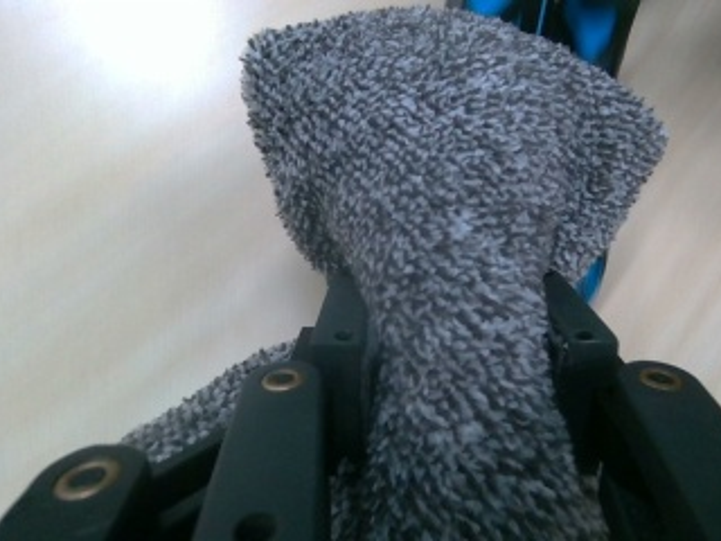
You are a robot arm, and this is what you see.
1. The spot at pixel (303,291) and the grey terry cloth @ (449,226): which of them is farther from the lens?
spot at pixel (303,291)
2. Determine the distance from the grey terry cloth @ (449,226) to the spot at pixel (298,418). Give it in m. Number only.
0.035
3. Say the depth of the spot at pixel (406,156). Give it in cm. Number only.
8.1
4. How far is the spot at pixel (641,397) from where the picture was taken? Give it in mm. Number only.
61
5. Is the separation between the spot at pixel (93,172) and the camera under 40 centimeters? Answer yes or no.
Yes.
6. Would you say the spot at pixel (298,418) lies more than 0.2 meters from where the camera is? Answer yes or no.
No.
